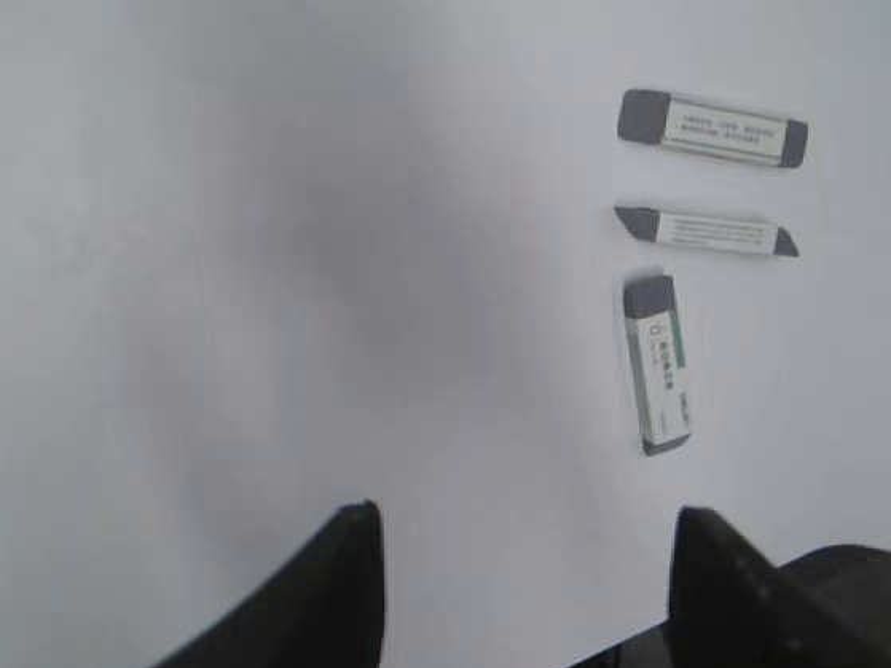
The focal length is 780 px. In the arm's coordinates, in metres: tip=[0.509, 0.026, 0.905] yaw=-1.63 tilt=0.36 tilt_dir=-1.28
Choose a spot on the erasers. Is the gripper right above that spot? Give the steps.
Erasers: pixel (662, 361)
Where the gripper would land: (379, 363)
Gap right in the picture ≈ 0.093 m
Gap up in the picture ≈ -0.005 m
Picture right, in the arm's axes = (cos(yaw), sin(yaw)) = (cos(-1.63), sin(-1.63)) = (-0.059, -0.998)
Picture up, in the arm's axes = (-sin(yaw), cos(yaw)) = (0.998, -0.059)
Move = gap right × picture right + gap up × picture up = 0.093 × (-0.059, -0.998) + (-0.005) × (0.998, -0.059) = (-0.010, -0.093) m
Target = tip + move = (0.509, 0.026) + (-0.010, -0.093) = (0.499, -0.067) m
Length of the move = √((-0.010)² + (-0.093)²) = 0.094 m
Lined up (within 0.02 m)? 0.094 ≥ 0.02, so no
